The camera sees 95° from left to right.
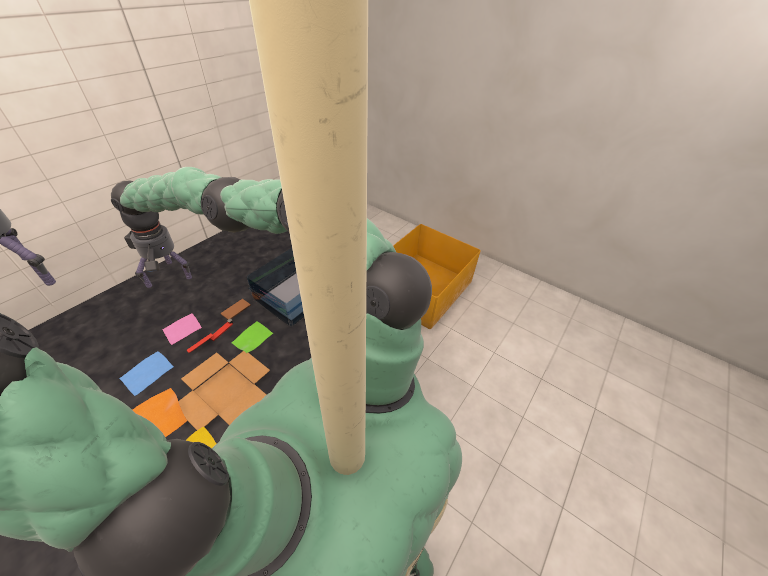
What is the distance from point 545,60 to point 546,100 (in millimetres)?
200

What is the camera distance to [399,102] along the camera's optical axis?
259.9 cm

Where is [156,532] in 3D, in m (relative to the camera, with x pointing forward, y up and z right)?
(0.273, -0.188, -0.175)

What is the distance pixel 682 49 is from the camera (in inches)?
63.20

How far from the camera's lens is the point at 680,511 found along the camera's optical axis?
1.602 meters

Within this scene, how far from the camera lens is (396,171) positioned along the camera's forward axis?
9.712 ft

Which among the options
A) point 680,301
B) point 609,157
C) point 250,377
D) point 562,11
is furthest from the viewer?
point 680,301

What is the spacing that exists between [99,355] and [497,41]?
2.432 m

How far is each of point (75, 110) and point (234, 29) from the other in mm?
880

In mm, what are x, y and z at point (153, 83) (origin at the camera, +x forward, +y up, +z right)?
(1685, 971, -1095)

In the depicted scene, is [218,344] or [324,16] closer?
[324,16]

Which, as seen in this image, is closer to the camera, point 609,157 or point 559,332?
point 609,157

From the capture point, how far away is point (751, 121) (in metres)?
1.598

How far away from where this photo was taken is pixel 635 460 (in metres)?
1.757

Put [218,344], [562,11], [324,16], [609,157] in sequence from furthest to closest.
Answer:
[609,157] → [562,11] → [218,344] → [324,16]

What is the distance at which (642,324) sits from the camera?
2.406m

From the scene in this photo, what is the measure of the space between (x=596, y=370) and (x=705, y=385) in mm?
622

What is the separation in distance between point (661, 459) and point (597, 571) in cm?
68.2

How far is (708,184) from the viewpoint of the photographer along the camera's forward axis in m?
1.805

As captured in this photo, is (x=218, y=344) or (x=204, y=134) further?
(x=204, y=134)

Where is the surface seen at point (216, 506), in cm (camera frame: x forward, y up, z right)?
(31.0, -19.1, -14.6)

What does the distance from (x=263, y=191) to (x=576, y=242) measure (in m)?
2.341

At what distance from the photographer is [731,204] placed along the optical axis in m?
1.793
